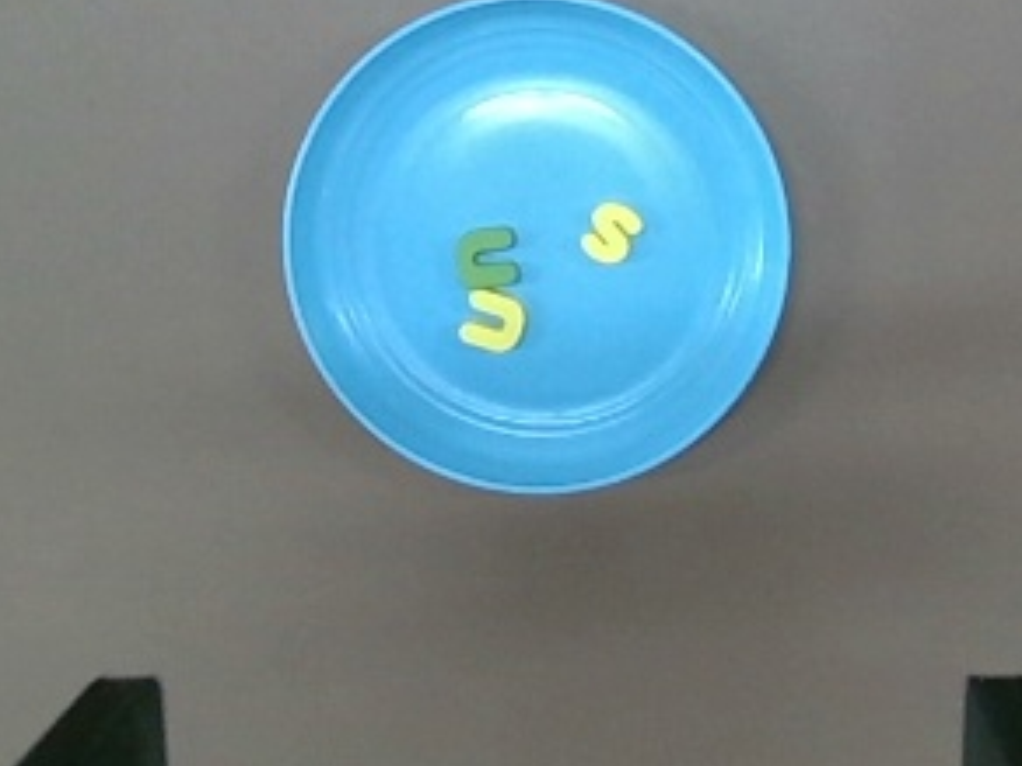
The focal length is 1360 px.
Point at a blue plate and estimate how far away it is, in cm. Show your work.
Location: (547, 362)
Edge pixels: (285, 243), (789, 243)
Span in pixels = 789 - 285 = 504 px
Actual span ≈ 19.7 cm
Distance = focal length × actual span / span in pixels = 1360 × 19.7 / 504 = 53.2 cm
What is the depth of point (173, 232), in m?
0.56
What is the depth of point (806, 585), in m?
0.57
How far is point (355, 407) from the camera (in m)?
0.54
